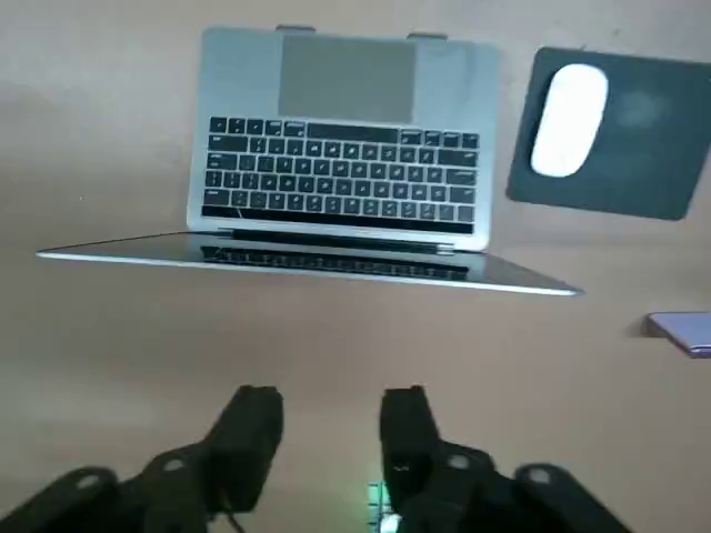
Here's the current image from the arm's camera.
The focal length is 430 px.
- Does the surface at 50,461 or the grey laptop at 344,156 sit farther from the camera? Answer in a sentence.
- As for the surface at 50,461 and the grey laptop at 344,156, the farther away is the surface at 50,461.
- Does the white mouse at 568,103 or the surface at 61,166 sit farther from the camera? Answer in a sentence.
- As for the white mouse at 568,103 and the surface at 61,166, the farther away is the surface at 61,166.
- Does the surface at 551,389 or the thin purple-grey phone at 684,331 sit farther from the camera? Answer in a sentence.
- As for the surface at 551,389 and the thin purple-grey phone at 684,331, the farther away is the surface at 551,389.
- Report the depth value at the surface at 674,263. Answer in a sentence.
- Looking through the camera, the surface at 674,263 is about 51.7 centimeters away.
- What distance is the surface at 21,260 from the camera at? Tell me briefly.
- The surface at 21,260 is at a depth of 56.4 centimeters.
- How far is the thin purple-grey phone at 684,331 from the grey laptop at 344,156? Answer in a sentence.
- A string stretched from the thin purple-grey phone at 684,331 to the grey laptop at 344,156 would measure 44.0 centimeters.
